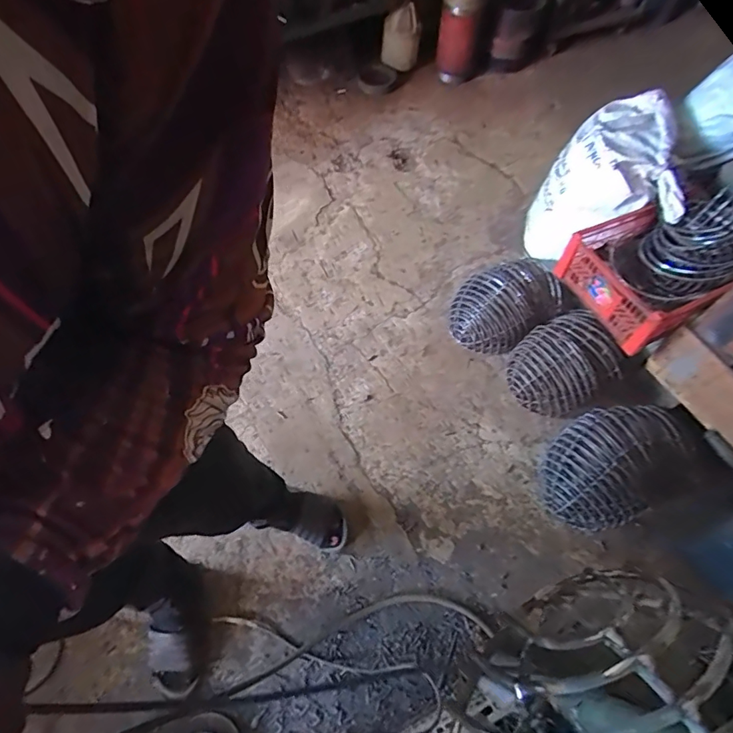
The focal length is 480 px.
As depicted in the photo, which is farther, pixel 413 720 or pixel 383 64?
pixel 383 64

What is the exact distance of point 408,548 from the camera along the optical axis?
1135 mm

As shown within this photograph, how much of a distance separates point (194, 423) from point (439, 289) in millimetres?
1263

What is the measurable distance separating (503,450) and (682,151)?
828 mm

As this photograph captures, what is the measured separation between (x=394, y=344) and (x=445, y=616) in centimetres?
69.9

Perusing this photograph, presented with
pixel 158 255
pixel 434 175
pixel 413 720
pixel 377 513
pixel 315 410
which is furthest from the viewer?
pixel 434 175

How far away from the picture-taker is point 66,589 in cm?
23.3

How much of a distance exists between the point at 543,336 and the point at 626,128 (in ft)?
1.770

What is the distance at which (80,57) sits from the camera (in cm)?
14.2

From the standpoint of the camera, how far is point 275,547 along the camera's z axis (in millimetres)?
1140

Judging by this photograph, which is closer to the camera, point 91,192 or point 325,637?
point 91,192

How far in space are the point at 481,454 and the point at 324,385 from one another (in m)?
0.458

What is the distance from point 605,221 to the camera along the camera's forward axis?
51.48 inches

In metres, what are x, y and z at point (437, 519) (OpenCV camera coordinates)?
(0.172, 0.372, 1.166)

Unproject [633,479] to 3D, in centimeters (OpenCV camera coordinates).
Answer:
(59.6, 25.3, 106.6)

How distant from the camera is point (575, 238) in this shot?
3.889 feet

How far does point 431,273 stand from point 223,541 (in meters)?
0.963

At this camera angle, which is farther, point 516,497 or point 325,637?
point 516,497

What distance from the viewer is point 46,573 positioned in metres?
0.223

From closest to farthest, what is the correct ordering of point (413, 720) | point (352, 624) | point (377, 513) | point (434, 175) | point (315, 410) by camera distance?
point (413, 720) → point (352, 624) → point (377, 513) → point (315, 410) → point (434, 175)

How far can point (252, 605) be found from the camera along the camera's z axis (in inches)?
42.62

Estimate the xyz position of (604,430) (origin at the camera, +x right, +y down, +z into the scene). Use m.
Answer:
(0.566, 0.152, 1.134)

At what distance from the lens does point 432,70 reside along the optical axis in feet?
5.800
